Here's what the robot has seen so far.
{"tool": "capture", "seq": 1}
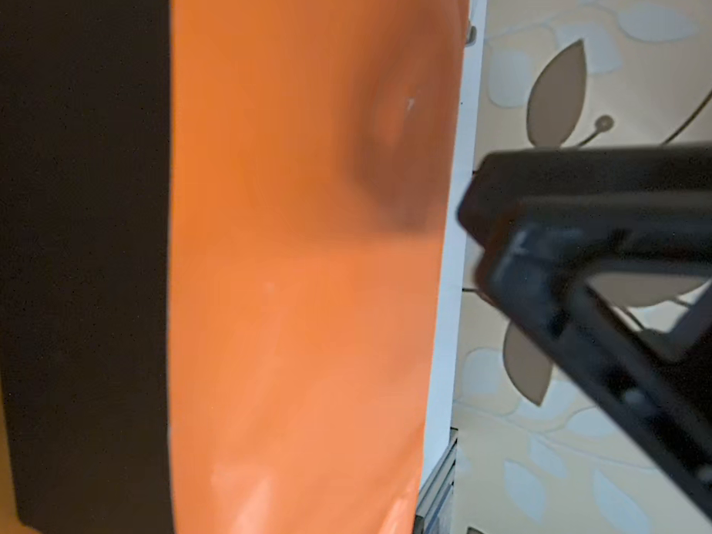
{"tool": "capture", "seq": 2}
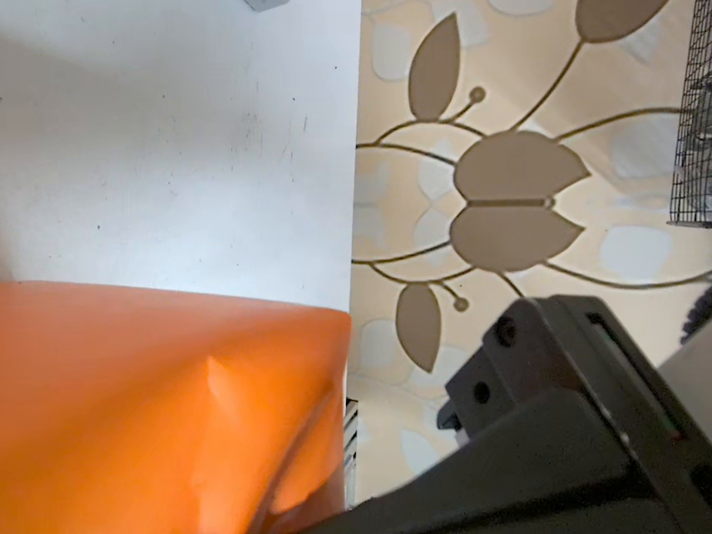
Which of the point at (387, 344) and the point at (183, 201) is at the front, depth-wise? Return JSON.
{"estimate": "point at (183, 201)"}

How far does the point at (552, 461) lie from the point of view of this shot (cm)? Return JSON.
{"estimate_cm": 12.3}

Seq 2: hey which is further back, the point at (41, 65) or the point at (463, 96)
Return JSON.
{"estimate": "point at (463, 96)"}

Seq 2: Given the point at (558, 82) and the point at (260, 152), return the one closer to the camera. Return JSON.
{"estimate": "point at (260, 152)"}

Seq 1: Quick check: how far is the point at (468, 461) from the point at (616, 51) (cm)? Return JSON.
{"estimate_cm": 50.1}

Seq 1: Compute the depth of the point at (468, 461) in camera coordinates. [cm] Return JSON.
{"estimate_cm": 76.6}

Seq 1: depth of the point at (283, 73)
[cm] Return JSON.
{"estimate_cm": 7.3}

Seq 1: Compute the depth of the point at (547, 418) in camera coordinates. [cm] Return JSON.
{"estimate_cm": 72.8}

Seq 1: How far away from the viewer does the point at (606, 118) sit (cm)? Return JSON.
{"estimate_cm": 69.1}

